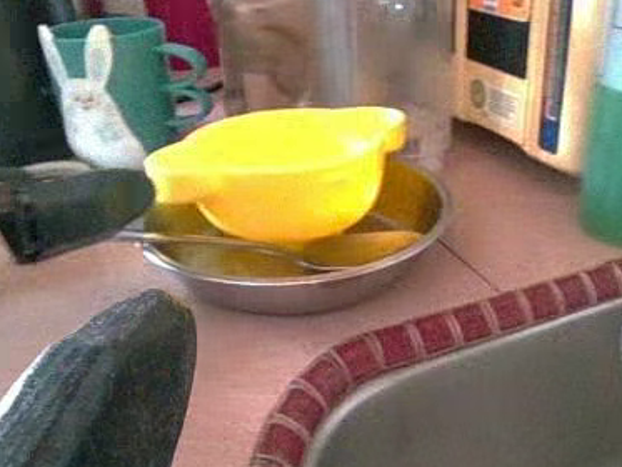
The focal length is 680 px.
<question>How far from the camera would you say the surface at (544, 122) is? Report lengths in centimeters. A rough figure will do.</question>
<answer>39</answer>
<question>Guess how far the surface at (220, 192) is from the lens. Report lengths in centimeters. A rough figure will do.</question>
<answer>32</answer>
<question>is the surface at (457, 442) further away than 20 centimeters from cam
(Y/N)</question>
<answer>Y</answer>
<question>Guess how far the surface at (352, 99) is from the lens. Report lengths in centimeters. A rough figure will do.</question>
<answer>42</answer>
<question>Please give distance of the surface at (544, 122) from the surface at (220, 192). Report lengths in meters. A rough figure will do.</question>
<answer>0.19</answer>
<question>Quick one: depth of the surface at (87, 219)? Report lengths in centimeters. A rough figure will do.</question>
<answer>26</answer>
